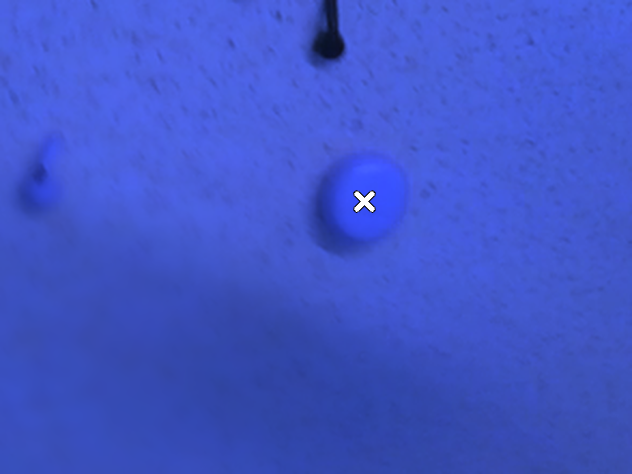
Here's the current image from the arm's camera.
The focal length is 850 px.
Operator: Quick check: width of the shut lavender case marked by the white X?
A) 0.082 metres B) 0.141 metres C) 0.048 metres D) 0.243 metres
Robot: C
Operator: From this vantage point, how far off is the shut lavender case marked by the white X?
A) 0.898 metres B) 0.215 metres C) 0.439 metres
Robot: C
